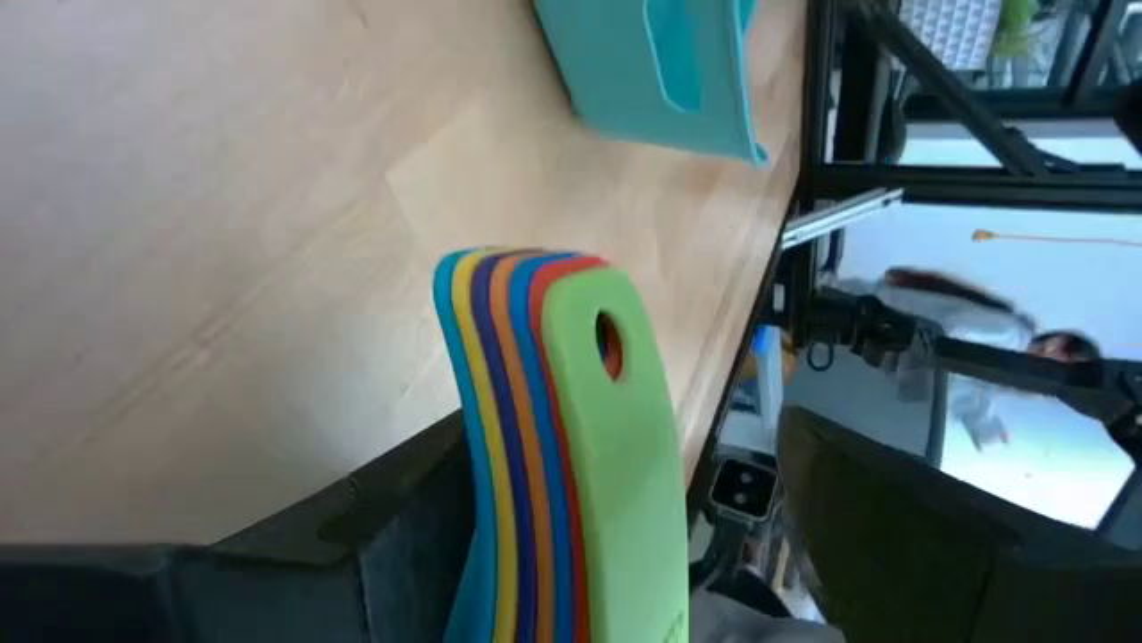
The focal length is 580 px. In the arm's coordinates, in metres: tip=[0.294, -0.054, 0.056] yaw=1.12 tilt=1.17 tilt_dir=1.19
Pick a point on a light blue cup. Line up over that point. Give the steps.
Light blue cup: pixel (648, 52)
Spot straight below the gripper: (383, 383)
Gap right in the picture: about 0.061 m
Gap up in the picture: about 0.075 m
Picture right, in the arm's axes = (cos(yaw), sin(yaw)) = (cos(1.12), sin(1.12)) = (0.436, 0.900)
Picture up, in the arm's axes = (-sin(yaw), cos(yaw)) = (-0.900, 0.436)
Move = gap right * picture right + gap up * picture up = 0.061 * (0.436, 0.900) + 0.075 * (-0.900, 0.436) = (-0.041, 0.088) m
New position = tip + move = (0.294, -0.054) + (-0.041, 0.088) = (0.253, 0.034) m
Distance to move = sqrt((-0.041)^2 + 0.088^2) = 0.097 m
Already lined up (within 0.02 m)? 0.097 >= 0.02, so no
